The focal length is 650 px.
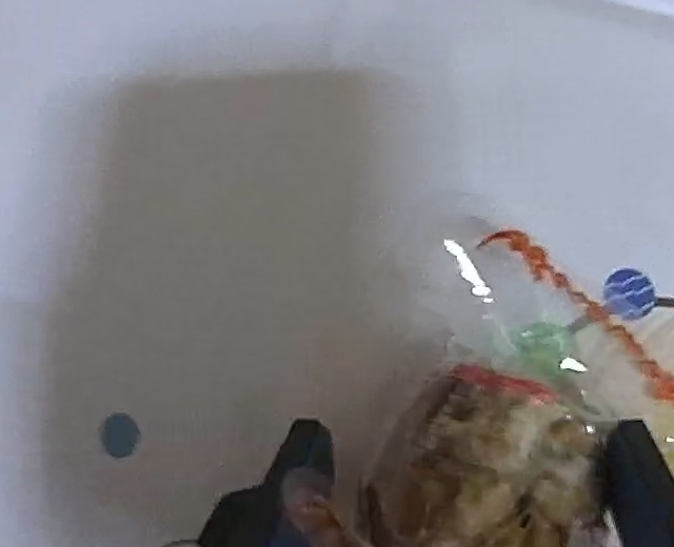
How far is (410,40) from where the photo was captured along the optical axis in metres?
0.169

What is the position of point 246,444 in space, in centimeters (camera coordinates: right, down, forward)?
(-2.1, 3.7, 13.8)

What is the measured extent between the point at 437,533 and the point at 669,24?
0.156 metres

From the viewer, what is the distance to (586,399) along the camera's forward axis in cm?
13.0

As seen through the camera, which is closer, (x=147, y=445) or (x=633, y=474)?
(x=633, y=474)

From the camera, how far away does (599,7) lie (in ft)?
0.544

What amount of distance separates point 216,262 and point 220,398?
1.27 inches

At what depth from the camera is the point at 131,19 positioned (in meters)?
0.186

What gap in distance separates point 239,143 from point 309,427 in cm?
7.9

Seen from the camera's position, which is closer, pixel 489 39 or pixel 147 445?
pixel 147 445

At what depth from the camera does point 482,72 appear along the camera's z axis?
0.532 feet

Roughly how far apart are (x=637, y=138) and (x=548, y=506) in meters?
0.101

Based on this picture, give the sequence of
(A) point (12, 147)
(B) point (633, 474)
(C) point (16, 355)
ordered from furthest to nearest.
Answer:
1. (A) point (12, 147)
2. (C) point (16, 355)
3. (B) point (633, 474)

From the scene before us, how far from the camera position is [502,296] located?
141 millimetres

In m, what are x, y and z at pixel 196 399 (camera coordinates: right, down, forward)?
(-0.033, 0.028, 0.143)

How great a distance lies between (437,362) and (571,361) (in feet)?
0.097

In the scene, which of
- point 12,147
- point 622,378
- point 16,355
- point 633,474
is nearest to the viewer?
point 633,474

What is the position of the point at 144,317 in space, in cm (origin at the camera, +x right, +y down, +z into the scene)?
(-4.7, 1.0, 15.1)

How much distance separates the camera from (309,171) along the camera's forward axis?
15.8 centimetres

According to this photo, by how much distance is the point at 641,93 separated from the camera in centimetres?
15.4

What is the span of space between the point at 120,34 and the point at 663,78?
0.162 metres

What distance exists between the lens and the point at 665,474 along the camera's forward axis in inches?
3.39

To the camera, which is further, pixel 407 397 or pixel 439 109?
pixel 439 109
